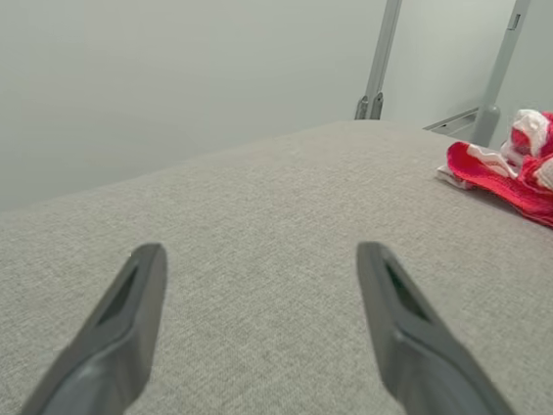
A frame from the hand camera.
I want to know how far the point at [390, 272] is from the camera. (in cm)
around 9.6 centimetres
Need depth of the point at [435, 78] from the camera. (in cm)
around 142.1 centimetres
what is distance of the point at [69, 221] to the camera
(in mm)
around 277 millimetres
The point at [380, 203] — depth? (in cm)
around 34.7 centimetres
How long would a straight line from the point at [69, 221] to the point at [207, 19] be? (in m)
around 0.530 metres
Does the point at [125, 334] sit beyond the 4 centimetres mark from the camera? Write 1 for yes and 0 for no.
1
